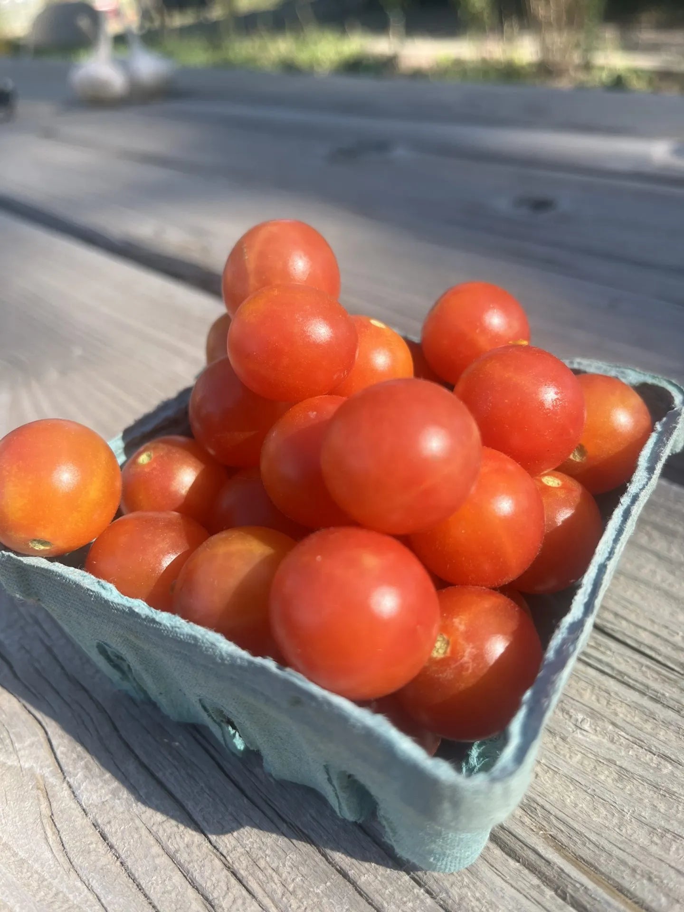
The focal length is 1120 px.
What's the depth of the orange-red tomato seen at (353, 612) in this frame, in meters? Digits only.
0.171
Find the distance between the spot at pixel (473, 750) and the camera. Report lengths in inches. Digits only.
7.5
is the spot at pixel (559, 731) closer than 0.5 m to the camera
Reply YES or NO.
YES
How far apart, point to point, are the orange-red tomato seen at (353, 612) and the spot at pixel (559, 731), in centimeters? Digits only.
5.4
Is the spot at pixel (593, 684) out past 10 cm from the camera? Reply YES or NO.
YES
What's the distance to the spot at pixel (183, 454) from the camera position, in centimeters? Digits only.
22.6
